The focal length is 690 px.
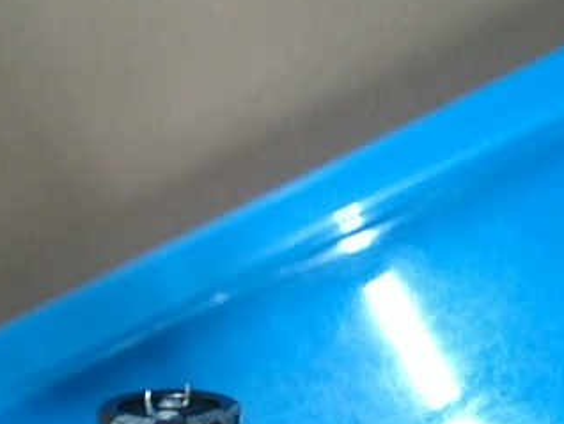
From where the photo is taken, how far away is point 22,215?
0.183 metres

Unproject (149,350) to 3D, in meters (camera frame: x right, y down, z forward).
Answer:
(-0.037, 0.038, 0.186)

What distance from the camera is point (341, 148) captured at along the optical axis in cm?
19.1

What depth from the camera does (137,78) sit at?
183mm

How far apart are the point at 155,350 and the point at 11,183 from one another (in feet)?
0.197

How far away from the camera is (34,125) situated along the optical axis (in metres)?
0.181

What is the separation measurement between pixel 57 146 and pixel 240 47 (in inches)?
2.17

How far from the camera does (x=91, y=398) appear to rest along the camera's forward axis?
186 millimetres

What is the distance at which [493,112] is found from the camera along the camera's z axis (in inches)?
6.33

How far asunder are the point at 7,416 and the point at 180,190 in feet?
0.258

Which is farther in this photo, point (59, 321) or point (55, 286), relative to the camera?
point (55, 286)

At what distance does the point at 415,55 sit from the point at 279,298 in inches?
2.91

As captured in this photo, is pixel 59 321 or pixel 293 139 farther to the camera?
pixel 293 139

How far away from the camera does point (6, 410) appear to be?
177mm

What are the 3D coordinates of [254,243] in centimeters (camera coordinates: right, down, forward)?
(-0.6, 0.7, 15.8)

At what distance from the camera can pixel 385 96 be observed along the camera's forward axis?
7.50 inches

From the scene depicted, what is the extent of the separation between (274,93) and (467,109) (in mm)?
52

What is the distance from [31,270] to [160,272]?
0.166 feet

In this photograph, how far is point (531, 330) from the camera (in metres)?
0.196

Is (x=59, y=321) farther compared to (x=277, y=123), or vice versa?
(x=277, y=123)

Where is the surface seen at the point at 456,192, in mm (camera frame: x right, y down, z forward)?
(46, -5, 190)
